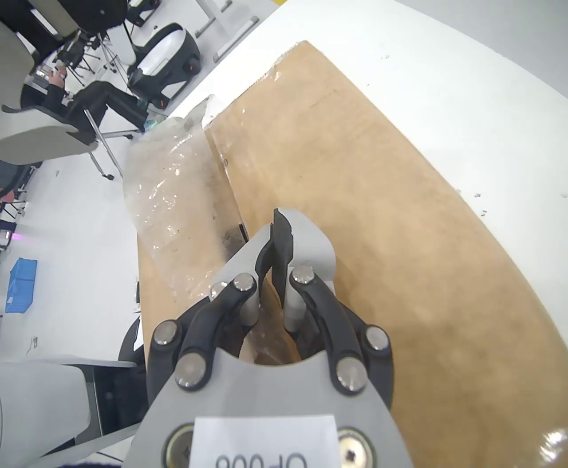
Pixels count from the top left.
Prompt: Taking depth into account, what's the distance between the spot at pixel (116, 138) and the spot at pixel (61, 247)?
Response: approx 1323 mm

Prompt: distance from camera to the spot at pixel (333, 300)?
Response: About 74 mm from the camera.

Prompt: How much is the distance from the spot at pixel (404, 50) to the spot at pixel (460, 258)?
Response: That's roughly 371 mm.

Prompt: Could you figure out which of the spot at pixel (274, 325) and the spot at pixel (404, 50) is farther away?
Response: Probably the spot at pixel (404, 50).

